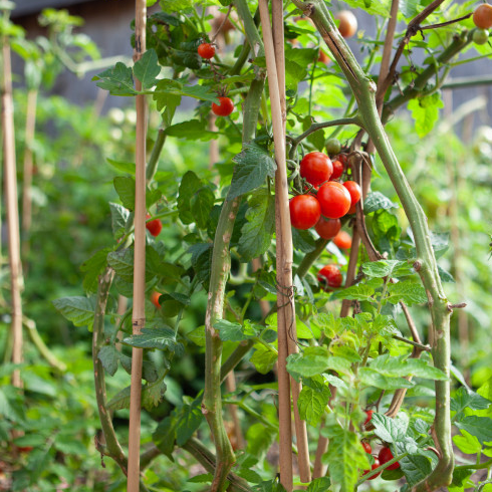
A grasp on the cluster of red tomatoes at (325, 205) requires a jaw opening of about 6.0 cm.
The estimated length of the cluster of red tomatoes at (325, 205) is 12.0 cm.
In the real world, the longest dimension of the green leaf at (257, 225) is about 6.7 cm.
